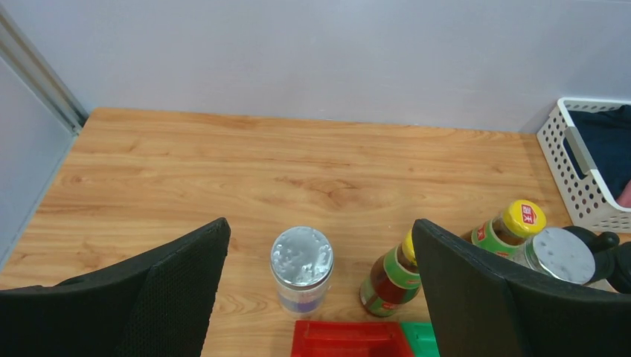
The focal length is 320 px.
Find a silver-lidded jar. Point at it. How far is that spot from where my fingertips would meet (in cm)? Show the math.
Where the fingertips would meet: at (319, 221), depth ≈ 14.9 cm
Silver-lidded jar: at (300, 258), depth ≈ 28.6 cm
Ahead = object depth − fingertip depth = 28.6 − 14.9 = 13.7 cm
Right of the fingertips ≈ -1.7 cm
Down from the fingertips ≈ 5.0 cm
Total distance = √(ahead² + right² + down²) = √(13.7² + (-1.7)² + 5.0²) = 14.7 cm
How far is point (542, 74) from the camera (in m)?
0.483
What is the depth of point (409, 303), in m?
0.413
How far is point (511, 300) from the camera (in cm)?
7.4
